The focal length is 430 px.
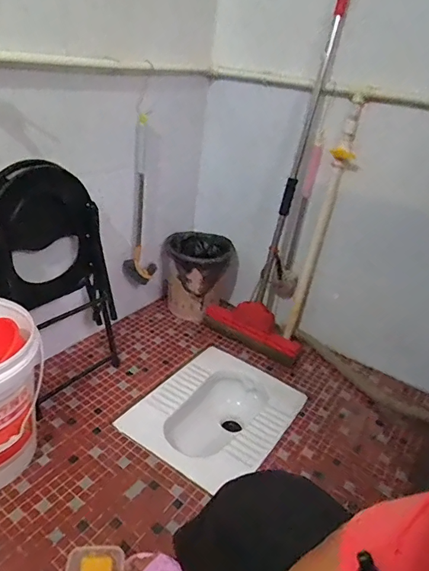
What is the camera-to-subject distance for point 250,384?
143.9cm

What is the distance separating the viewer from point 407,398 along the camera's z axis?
134.3 centimetres

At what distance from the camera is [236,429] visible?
140.6 cm

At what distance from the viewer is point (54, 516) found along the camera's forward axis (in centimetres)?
92.8

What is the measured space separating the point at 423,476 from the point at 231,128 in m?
1.147

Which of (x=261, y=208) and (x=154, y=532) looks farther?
(x=261, y=208)

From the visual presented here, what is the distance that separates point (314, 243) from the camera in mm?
1480

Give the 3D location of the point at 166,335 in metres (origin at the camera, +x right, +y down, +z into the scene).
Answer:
(-0.175, 0.182, 1.562)

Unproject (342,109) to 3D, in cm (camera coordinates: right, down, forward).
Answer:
(35.1, -48.8, 121.4)

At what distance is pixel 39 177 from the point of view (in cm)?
105.9

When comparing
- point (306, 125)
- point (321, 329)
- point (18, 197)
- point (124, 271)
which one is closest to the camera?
point (18, 197)

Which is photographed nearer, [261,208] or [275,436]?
[275,436]

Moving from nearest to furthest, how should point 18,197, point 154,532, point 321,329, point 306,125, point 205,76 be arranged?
point 154,532 → point 18,197 → point 306,125 → point 205,76 → point 321,329

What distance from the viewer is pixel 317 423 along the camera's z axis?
1271 mm

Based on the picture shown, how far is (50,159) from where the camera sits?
1.074 metres

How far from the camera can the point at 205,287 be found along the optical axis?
153.6cm

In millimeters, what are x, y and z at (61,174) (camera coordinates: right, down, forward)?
(-392, -284, 1093)

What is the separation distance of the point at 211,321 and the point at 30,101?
0.913 meters

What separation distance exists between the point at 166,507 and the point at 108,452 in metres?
0.210

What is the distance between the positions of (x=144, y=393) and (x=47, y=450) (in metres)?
0.320

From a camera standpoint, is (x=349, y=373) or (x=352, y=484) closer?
(x=352, y=484)

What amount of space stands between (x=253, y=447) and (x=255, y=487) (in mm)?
651

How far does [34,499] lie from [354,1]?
1.527m
